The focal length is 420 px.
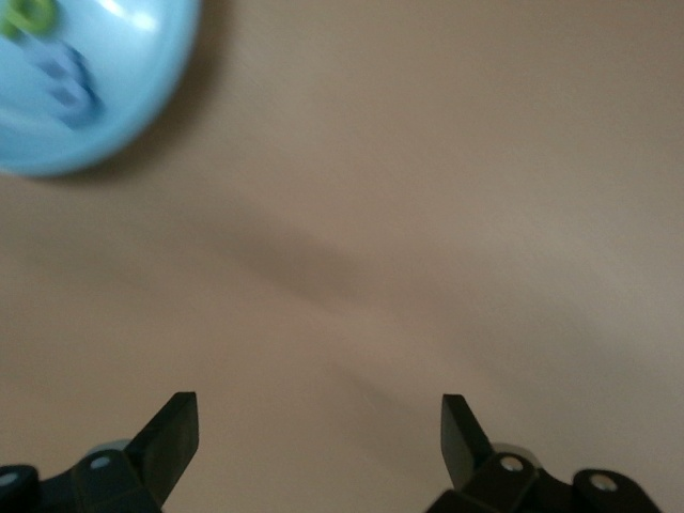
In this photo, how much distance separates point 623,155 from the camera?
0.736ft

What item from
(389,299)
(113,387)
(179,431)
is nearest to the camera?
(179,431)

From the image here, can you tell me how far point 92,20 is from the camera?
0.724ft

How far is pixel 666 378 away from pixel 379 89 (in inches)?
9.55

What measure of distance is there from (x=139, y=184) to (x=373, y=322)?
0.16m

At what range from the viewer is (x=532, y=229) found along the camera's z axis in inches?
9.25

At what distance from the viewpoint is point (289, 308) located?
0.25m

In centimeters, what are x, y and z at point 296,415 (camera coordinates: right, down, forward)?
(-3.2, 9.9, 26.7)

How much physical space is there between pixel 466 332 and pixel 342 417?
9.5cm

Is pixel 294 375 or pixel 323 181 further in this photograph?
pixel 294 375

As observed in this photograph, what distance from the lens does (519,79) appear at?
21.9 cm

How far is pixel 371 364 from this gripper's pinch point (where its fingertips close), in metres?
0.10

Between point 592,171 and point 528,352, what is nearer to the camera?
point 592,171

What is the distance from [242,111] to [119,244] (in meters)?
0.11

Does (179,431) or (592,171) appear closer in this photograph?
(179,431)

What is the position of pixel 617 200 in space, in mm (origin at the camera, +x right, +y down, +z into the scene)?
(152, -34, 229)

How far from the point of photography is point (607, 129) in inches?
8.74

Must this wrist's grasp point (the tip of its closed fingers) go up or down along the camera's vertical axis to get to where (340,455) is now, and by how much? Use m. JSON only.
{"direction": "down", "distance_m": 0.066}

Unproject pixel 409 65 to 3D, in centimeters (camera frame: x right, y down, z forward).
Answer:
(3.5, -10.5, 22.1)

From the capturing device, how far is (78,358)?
0.27 metres

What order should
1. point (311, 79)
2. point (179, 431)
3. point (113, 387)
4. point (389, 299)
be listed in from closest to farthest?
point (179, 431)
point (311, 79)
point (389, 299)
point (113, 387)

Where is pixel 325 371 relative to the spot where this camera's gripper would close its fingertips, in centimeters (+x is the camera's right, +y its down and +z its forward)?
(-0.2, 0.7, 9.5)

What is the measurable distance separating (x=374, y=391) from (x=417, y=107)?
0.561ft

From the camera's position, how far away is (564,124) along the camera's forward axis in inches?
8.77

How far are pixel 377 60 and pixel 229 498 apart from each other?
0.965 ft

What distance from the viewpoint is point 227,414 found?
0.883ft

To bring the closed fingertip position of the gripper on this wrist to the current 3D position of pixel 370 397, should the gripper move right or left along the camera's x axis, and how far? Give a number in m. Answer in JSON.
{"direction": "right", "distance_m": 0.026}
